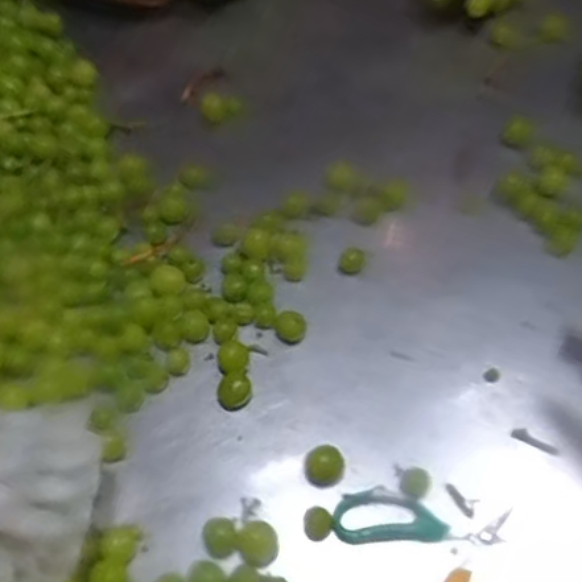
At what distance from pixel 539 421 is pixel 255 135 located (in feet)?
1.27

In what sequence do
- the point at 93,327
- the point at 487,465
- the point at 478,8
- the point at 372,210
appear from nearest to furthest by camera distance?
the point at 487,465
the point at 93,327
the point at 372,210
the point at 478,8

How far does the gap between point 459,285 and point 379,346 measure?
0.09 metres

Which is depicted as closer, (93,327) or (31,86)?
(93,327)

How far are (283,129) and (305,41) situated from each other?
0.10 m

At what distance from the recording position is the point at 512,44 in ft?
2.62

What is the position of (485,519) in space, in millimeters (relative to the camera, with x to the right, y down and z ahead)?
(143, 169, 569)

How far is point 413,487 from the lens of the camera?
22.79 inches

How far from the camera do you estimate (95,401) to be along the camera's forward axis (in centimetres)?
62.7

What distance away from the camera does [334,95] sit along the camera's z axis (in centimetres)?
79.0

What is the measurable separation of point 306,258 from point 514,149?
21.9cm

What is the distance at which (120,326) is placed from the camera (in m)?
0.65

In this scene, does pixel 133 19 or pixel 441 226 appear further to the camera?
pixel 133 19

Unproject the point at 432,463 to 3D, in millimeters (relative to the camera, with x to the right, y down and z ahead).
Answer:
(108, 133, 591)

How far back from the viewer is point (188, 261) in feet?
2.25

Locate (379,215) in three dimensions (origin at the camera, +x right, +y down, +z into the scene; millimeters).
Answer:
(82, -70, 725)

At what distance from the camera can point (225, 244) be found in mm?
719

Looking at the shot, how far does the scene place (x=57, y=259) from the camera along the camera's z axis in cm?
68.9

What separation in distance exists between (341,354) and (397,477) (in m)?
0.11

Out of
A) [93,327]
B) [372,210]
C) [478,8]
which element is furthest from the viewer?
[478,8]

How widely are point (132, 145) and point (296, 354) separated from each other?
0.906 ft

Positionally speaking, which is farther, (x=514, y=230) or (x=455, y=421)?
(x=514, y=230)

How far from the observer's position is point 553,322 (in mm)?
646
